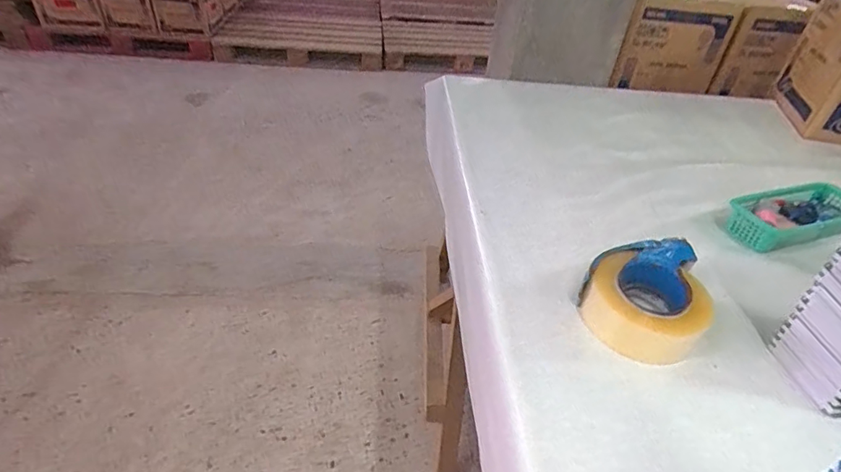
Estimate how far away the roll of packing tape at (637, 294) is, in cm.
55.9
